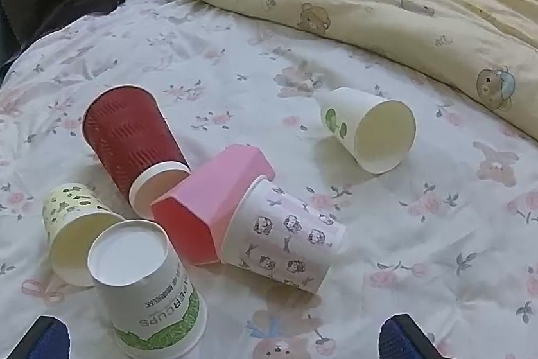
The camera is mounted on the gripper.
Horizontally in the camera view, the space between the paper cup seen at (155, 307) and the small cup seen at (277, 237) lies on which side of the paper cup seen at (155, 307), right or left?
right

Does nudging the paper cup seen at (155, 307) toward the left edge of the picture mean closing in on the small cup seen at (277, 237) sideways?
no

